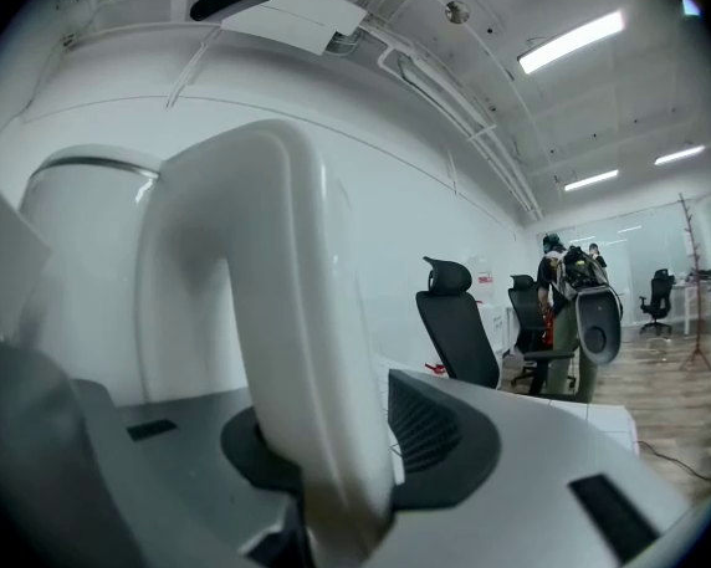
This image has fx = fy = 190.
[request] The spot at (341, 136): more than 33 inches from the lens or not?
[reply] yes
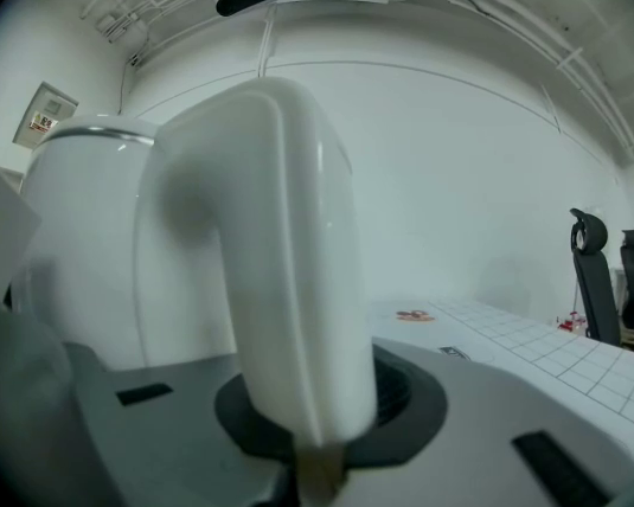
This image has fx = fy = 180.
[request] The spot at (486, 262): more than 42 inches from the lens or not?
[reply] no
